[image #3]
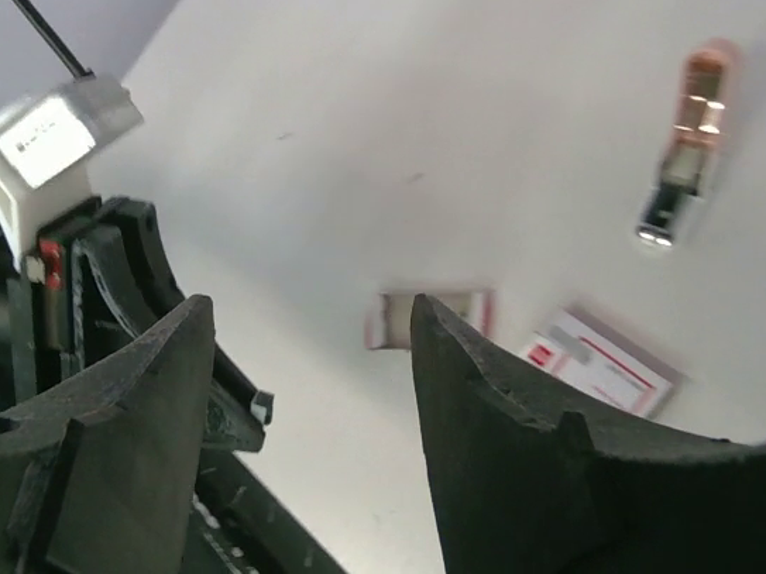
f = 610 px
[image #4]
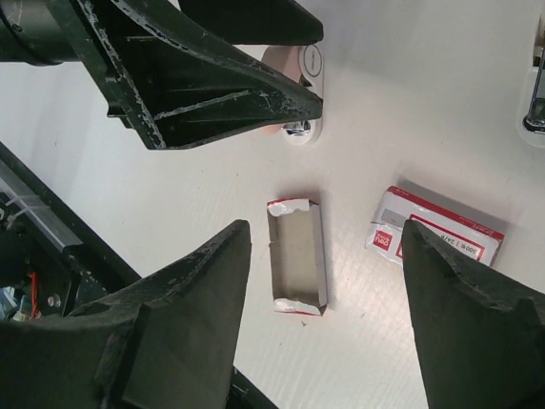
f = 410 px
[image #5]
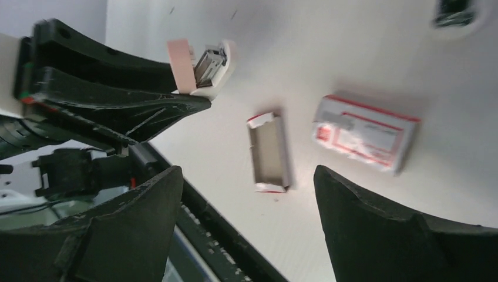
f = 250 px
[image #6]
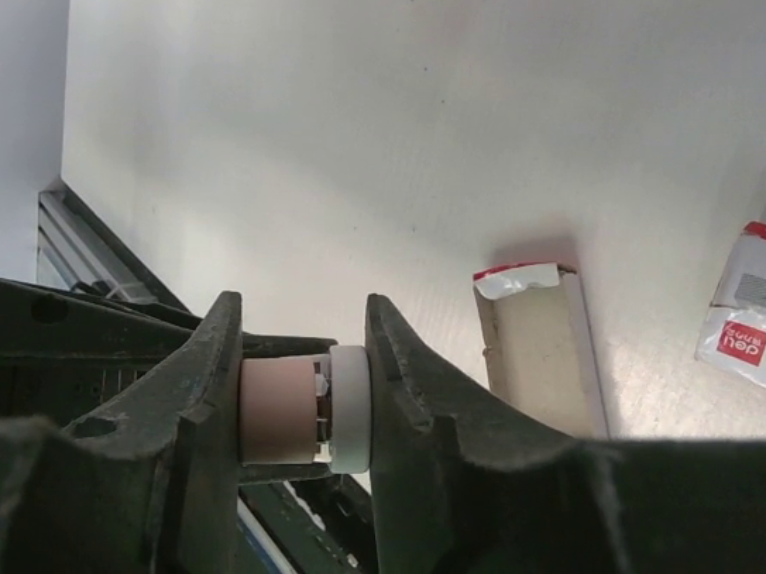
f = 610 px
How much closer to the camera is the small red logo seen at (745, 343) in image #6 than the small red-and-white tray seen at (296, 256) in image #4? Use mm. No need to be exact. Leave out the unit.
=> 125
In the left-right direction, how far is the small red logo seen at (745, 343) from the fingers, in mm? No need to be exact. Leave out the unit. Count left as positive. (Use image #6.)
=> -113
